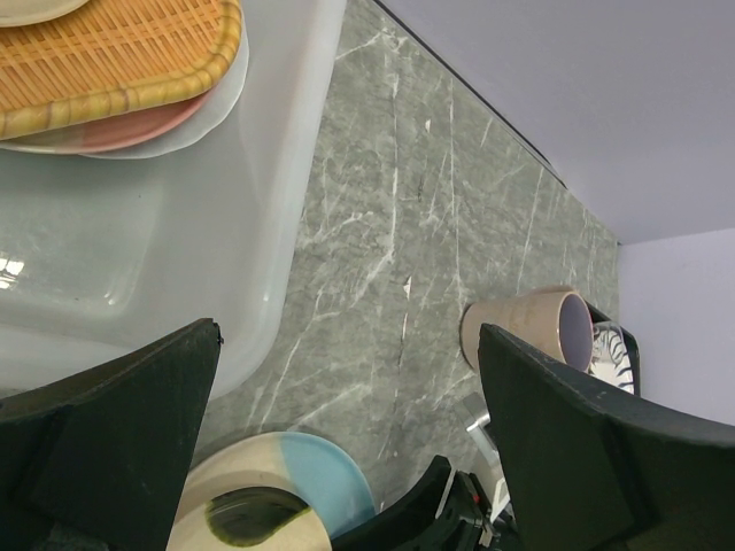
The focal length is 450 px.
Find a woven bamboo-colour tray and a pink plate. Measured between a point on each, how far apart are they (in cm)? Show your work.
Woven bamboo-colour tray: at (110, 57), depth ≈ 21.7 cm
Pink plate: at (131, 129), depth ≈ 22.7 cm
Difference across the image ≈ 3.2 cm
Depth difference = 22.7 - 21.7 = 1.0 cm
Distance = √(difference across the image² + depth difference²) = √(3.2² + 1.0²) = 3.4 cm
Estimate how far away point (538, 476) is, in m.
0.10
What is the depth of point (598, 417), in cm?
7.3
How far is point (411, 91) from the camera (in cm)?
50.5
